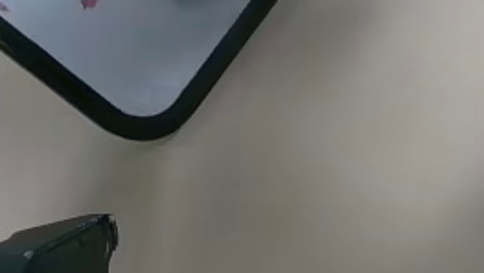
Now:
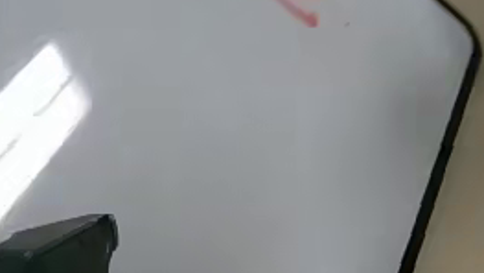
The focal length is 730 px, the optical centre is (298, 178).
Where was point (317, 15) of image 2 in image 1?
out of view
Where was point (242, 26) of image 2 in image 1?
out of view
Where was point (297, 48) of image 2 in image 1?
out of view
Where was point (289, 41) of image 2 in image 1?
out of view
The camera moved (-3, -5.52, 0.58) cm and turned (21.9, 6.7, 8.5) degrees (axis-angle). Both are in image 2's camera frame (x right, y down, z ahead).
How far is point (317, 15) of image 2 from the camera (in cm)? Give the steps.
Match in image 1: out of view, so can't triangulate
Estimated depth: about 23.0 cm
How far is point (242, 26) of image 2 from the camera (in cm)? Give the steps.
Match in image 1: out of view, so can't triangulate
Estimated depth: about 21.1 cm
